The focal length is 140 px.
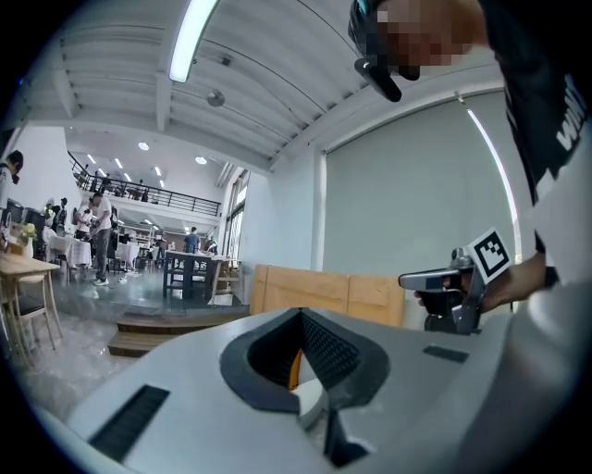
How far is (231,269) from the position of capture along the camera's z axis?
3.123 meters

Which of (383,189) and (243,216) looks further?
(243,216)

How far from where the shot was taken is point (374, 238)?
3.676ft

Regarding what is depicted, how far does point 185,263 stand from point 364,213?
105.25 inches

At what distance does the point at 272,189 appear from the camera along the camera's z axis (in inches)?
92.51

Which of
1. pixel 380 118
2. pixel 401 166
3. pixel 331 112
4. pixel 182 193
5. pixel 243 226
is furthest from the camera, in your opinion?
pixel 182 193

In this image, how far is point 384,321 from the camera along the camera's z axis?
2.490ft

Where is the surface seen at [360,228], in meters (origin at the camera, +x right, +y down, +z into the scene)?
(0.595, -0.078, 1.237)

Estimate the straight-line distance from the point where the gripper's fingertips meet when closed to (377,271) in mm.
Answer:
1172

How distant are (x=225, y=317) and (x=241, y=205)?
139.37 inches

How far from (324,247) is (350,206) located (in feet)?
1.697

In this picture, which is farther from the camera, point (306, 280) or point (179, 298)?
point (179, 298)

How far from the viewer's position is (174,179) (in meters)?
4.159

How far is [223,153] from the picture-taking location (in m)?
1.863

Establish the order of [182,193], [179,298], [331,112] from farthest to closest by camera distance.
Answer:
[182,193] → [179,298] → [331,112]

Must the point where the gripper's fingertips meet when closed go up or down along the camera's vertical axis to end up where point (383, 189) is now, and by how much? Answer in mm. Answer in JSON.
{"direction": "up", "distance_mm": 481}

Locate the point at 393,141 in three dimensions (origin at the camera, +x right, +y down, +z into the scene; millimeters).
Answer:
(950, -938, 1045)

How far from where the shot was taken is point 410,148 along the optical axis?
92.1cm

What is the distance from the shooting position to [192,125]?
4.776ft

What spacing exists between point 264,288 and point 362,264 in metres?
1.352

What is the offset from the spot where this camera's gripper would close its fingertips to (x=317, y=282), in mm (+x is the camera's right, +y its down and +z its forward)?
(185, 372, 1124)

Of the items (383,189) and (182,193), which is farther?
(182,193)

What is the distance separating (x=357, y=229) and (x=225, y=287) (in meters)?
3.206

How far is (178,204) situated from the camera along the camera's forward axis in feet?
14.413

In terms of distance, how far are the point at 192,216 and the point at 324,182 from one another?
5.433 m

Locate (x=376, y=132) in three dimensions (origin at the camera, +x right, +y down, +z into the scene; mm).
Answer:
(872, -1129, 1184)

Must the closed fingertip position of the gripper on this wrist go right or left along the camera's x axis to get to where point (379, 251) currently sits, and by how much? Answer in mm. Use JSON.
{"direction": "right", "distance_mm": 688}
